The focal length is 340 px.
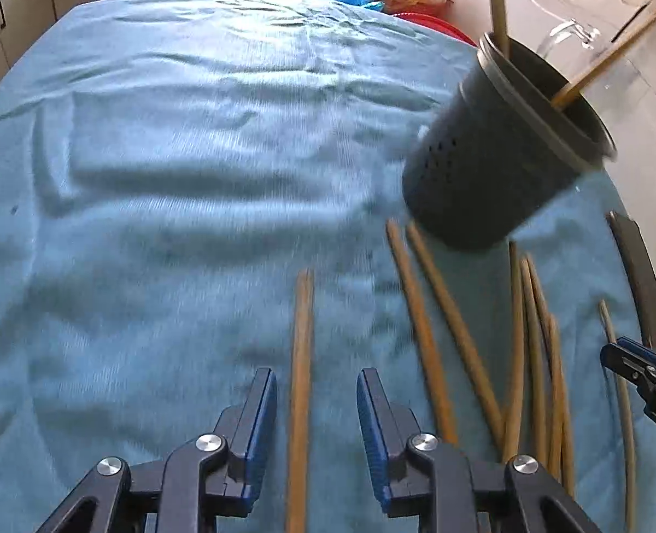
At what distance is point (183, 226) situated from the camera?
5.62 inches

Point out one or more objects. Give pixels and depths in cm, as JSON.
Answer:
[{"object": "wooden chopstick", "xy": [303, 321], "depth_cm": 13.9}, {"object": "dark perforated holder", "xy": [501, 157], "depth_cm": 12.4}]

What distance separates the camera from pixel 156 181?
149mm

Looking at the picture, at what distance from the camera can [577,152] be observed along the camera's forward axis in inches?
4.02

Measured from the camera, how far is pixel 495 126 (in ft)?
0.385

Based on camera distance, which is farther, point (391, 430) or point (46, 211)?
point (46, 211)

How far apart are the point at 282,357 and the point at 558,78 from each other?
0.203 metres

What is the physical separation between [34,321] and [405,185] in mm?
202

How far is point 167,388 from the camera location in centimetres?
11.2

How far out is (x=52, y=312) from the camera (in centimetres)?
10.8

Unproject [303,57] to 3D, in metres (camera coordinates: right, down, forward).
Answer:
(-0.018, -0.168, 0.230)

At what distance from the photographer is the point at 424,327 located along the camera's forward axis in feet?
0.491

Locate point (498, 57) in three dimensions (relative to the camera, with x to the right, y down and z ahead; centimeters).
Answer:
(6.7, -8.4, 10.1)

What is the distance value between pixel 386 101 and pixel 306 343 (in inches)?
7.36

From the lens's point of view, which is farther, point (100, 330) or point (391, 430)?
point (100, 330)

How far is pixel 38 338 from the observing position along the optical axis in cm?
10.2

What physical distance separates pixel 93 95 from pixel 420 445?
26.1cm

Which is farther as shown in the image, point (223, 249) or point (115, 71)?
point (115, 71)
